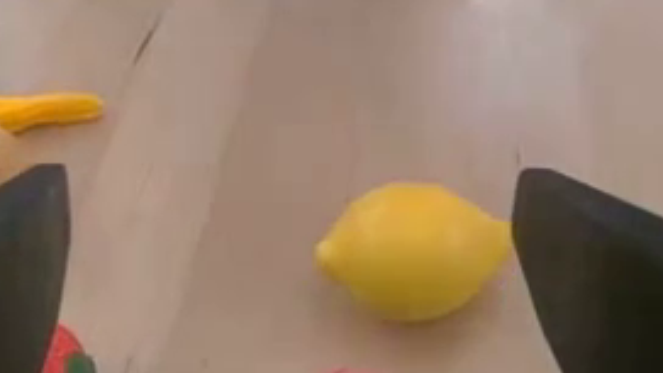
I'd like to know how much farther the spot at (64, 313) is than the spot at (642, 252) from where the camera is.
185 mm
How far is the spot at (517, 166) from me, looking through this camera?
317 mm
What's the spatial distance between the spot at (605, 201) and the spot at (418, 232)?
150 mm
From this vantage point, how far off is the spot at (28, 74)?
346 mm
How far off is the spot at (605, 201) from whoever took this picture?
100 mm
